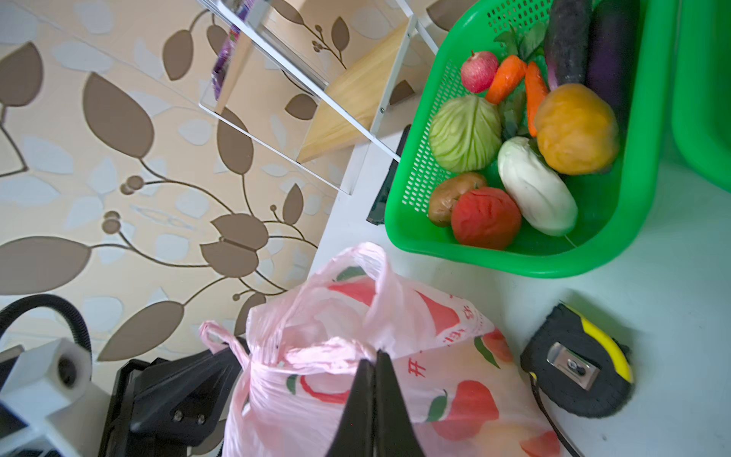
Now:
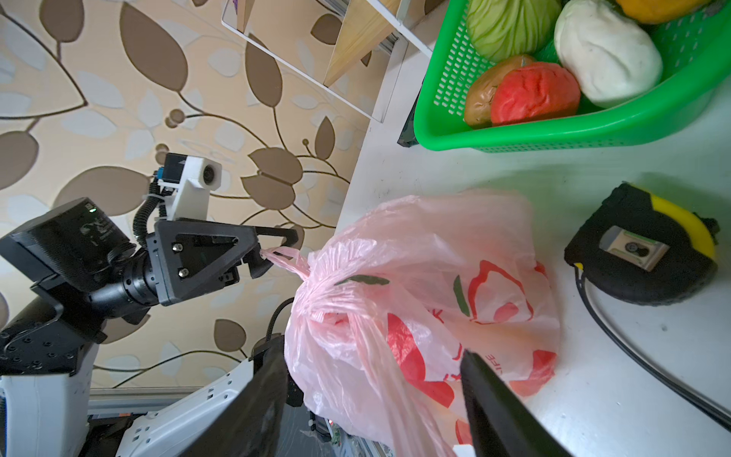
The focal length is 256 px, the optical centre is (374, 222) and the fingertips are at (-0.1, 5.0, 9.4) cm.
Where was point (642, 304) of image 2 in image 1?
[584, 417]
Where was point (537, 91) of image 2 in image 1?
[489, 215]
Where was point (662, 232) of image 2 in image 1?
[592, 354]
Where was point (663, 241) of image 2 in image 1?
[594, 364]
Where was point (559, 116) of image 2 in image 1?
[507, 240]
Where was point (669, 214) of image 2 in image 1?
[596, 339]
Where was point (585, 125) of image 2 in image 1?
[528, 266]
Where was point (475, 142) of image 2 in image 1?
[439, 254]
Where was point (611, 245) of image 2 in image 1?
[556, 360]
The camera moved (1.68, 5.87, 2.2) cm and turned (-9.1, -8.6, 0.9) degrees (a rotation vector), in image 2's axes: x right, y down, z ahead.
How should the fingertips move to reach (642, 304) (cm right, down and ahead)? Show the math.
In image 1: (584, 417)
Lens distortion: small, but non-square pixels can throw off triangulation
Estimated depth ≈ 17.6 cm
Right of the camera ≈ 18.4 cm
Down from the camera ≈ 5.3 cm
From the fingertips = (right, down, depth) − fingertips = (18.4, 5.3, 17.6) − (-0.1, 5.0, 9.4) = (18.5, 0.3, 8.2) cm
Would closing now pinch that exact spot? no
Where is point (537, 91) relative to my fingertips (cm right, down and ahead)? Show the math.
In image 1: (489, 215)
Lens distortion: small, but non-square pixels can throw off triangulation
Estimated depth ≈ 22.9 cm
Right of the camera ≈ 14.5 cm
Down from the camera ≈ -10.9 cm
From the fingertips = (right, down, depth) − fingertips = (14.5, -10.9, 22.9) − (-0.1, 5.0, 9.4) = (14.6, -15.9, 13.5) cm
Would closing now pinch that exact spot? no
